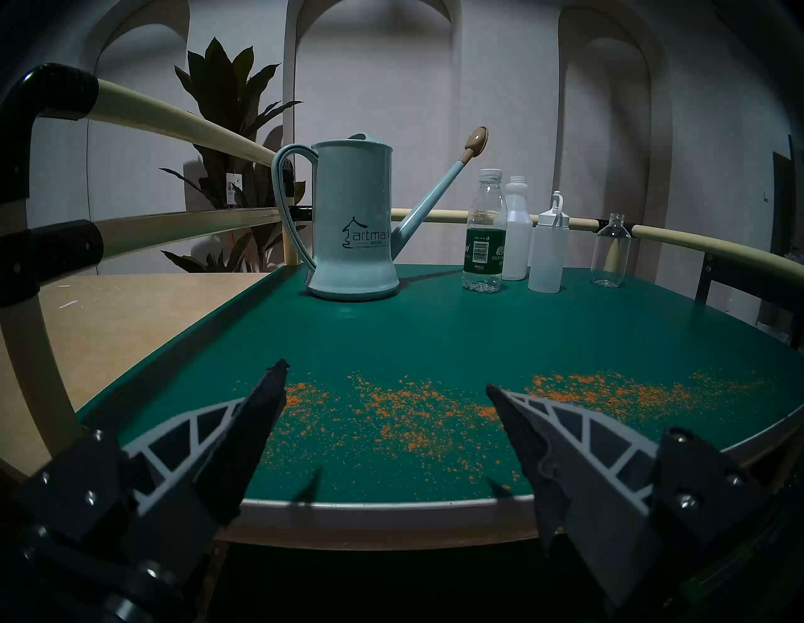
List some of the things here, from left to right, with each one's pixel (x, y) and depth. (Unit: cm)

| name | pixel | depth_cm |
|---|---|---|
| green potted plant | [224, 93] | 98.6 |
| light blue watering can | [356, 246] | 40.1 |
| clear glass bottle | [487, 219] | 44.5 |
| white squeeze bottle | [519, 226] | 53.1 |
| white squeeze bottle | [549, 245] | 46.4 |
| clear glass bottle | [613, 242] | 52.0 |

